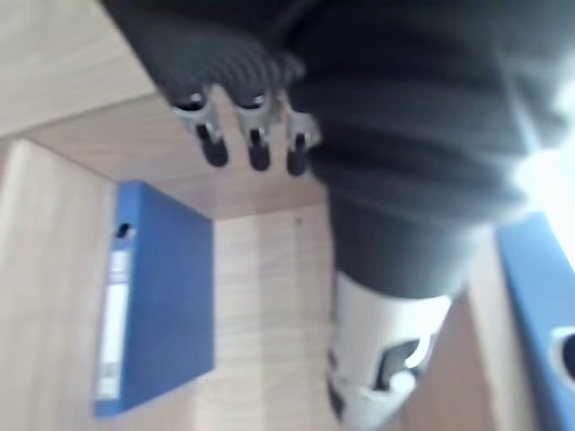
Of the spot at (451, 162) and the spot at (349, 411), which has the smaller depth?
A: the spot at (451, 162) B: the spot at (349, 411)
=> A
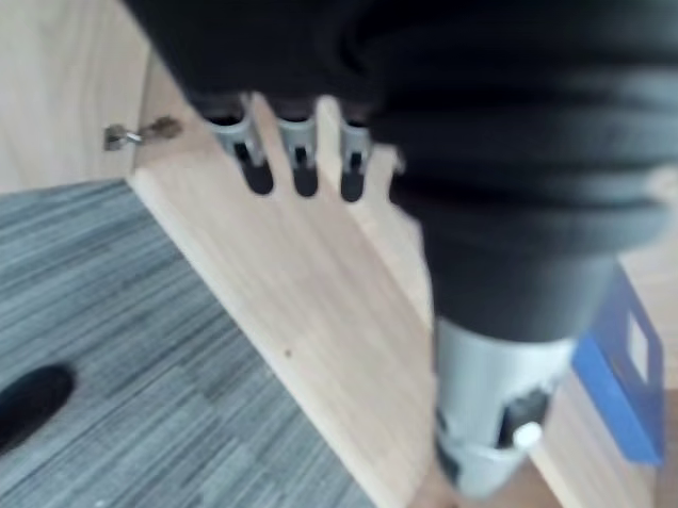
Of the spot at (290, 325) and the spot at (424, 125), which has the smaller depth?
A: the spot at (424, 125) B: the spot at (290, 325)
=> A
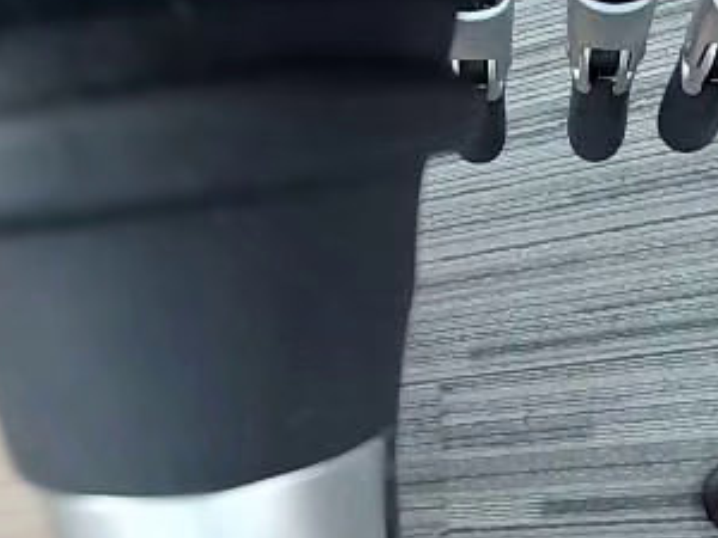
Of the spot at (283, 13) and the spot at (436, 347), which has the smaller depth?
A: the spot at (436, 347) B: the spot at (283, 13)
=> B
